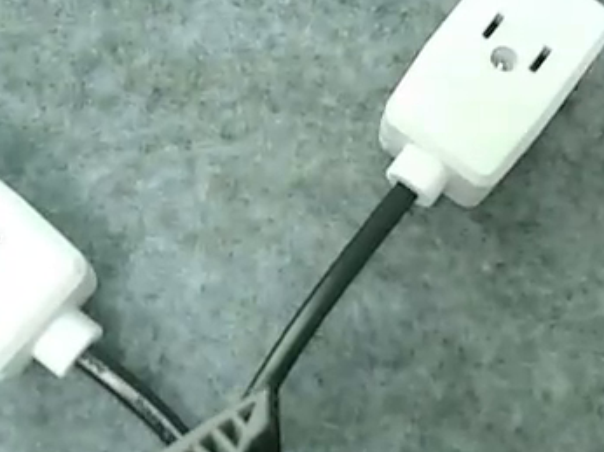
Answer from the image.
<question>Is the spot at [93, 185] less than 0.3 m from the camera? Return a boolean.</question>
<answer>true</answer>
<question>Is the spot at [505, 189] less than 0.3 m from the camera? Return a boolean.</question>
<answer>true</answer>
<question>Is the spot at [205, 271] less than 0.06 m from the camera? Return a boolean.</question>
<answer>false</answer>
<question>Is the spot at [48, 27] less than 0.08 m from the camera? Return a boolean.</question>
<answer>false</answer>
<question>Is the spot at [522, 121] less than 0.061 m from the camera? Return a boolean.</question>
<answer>false</answer>
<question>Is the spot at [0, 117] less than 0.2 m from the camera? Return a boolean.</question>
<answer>true</answer>
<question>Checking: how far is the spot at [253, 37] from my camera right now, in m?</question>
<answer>0.148 m</answer>
